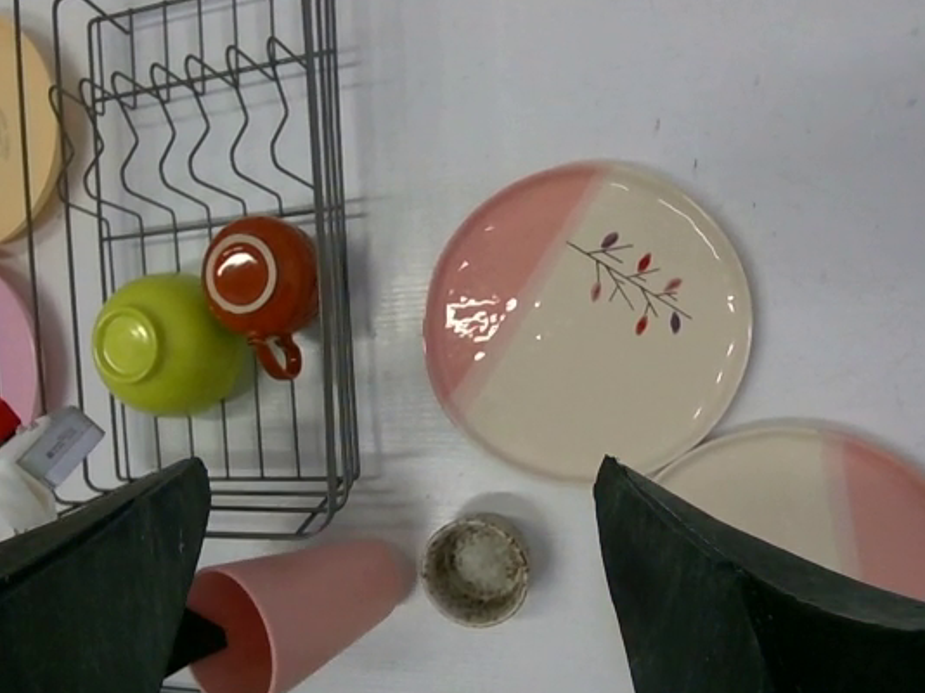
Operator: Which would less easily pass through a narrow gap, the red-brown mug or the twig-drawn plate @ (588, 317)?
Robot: The twig-drawn plate.
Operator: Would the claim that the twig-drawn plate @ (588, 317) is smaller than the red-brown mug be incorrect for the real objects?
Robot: Yes.
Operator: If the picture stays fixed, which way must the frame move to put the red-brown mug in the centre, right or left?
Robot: Left.
